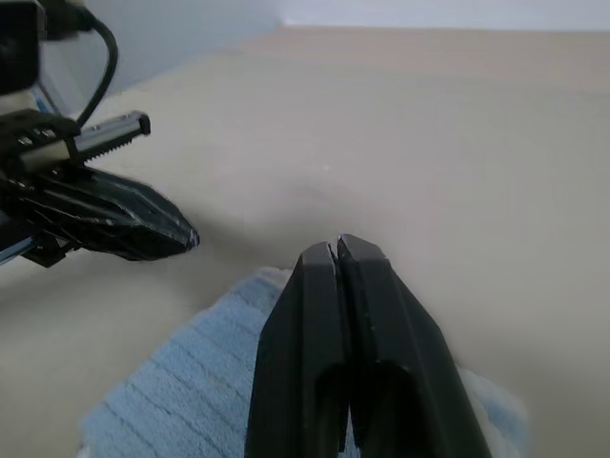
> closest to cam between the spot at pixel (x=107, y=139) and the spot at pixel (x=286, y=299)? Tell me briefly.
The spot at pixel (x=286, y=299), I think.
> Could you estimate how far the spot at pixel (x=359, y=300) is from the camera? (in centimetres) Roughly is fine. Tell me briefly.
Its depth is about 7 cm.
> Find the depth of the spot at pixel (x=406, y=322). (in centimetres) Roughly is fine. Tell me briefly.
Approximately 7 cm.
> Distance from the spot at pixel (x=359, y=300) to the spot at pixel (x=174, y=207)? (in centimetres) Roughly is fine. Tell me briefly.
About 9 cm, straight-line.
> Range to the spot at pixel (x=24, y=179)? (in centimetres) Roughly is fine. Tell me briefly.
I'd estimate 14 cm.
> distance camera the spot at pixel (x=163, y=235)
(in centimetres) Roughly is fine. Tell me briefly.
I'd estimate 13 cm.
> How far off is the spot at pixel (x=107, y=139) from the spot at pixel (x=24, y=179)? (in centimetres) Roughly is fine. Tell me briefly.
Around 5 cm.
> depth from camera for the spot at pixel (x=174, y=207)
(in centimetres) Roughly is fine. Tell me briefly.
Approximately 14 cm.
